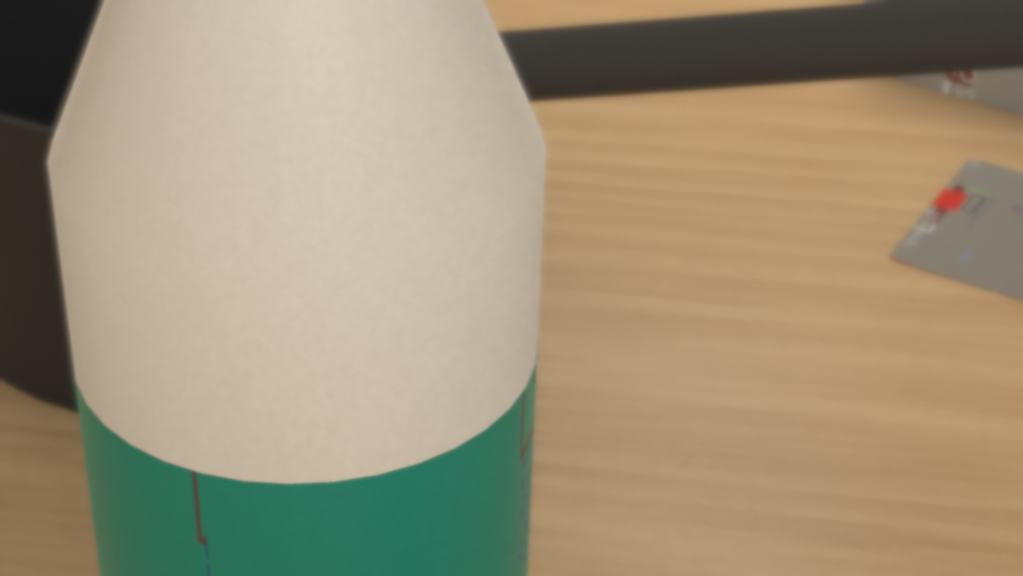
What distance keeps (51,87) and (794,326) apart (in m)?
0.264

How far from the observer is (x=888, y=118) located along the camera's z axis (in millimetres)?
696

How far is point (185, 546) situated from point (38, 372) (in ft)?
0.860

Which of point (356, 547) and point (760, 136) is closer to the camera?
point (356, 547)

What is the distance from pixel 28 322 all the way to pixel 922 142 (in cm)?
34.9

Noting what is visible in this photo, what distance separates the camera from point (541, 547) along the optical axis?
47.7 cm

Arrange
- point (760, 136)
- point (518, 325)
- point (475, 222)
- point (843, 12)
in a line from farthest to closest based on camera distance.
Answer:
point (760, 136), point (843, 12), point (518, 325), point (475, 222)

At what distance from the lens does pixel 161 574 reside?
0.279m

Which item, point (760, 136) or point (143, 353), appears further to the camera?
point (760, 136)

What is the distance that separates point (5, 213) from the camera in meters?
0.489

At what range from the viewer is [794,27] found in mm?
498

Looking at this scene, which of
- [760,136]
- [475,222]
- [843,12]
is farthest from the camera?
[760,136]

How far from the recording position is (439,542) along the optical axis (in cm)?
27.7

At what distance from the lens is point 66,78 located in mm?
611

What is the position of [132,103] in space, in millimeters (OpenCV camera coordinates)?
(-52, -25, 245)

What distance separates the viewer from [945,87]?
0.714 m

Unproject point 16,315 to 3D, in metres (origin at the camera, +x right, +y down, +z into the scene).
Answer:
(-0.143, 0.008, 0.511)

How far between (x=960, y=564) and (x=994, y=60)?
0.138 m

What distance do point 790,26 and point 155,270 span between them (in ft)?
0.961

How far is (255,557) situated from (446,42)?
84 mm

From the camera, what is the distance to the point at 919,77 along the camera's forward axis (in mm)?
718

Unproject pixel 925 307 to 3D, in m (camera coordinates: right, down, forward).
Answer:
(0.136, 0.006, 0.582)

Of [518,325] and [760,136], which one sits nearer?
[518,325]
